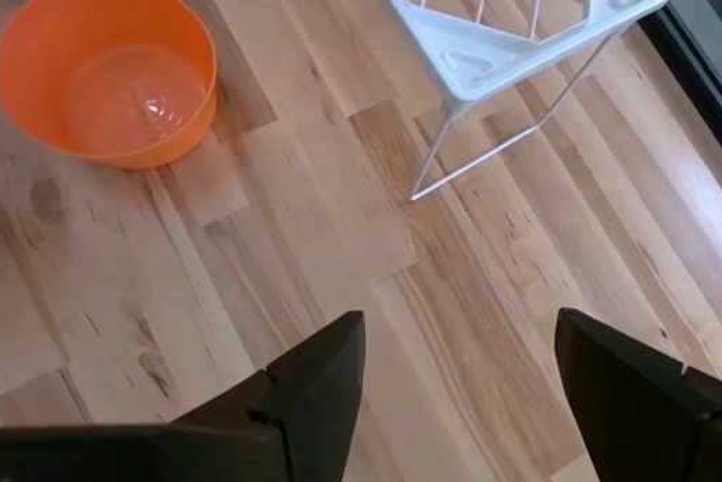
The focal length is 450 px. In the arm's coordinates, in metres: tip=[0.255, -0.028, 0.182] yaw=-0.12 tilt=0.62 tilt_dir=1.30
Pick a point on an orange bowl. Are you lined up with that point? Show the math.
Orange bowl: at (104, 64)
Spot straight below the gripper: (408, 352)
Offset right in the picture: about -0.212 m
Offset up in the picture: about 0.187 m
Picture right, in the arm's axes = (cos(yaw), sin(yaw)) = (cos(-0.12), sin(-0.12)) = (0.993, -0.120)
Picture up, in the arm's axes = (-sin(yaw), cos(yaw)) = (0.120, 0.993)
Move = offset right * picture right + offset up * picture up = -0.212 * (0.993, -0.120) + 0.187 * (0.120, 0.993) = (-0.188, 0.211) m
Target = tip + move = (0.255, -0.028) + (-0.188, 0.211) = (0.067, 0.183) m
Distance to move = sqrt((-0.188)^2 + 0.211^2) = 0.283 m
Lined up (within 0.02 m)? 0.283 >= 0.02, so no
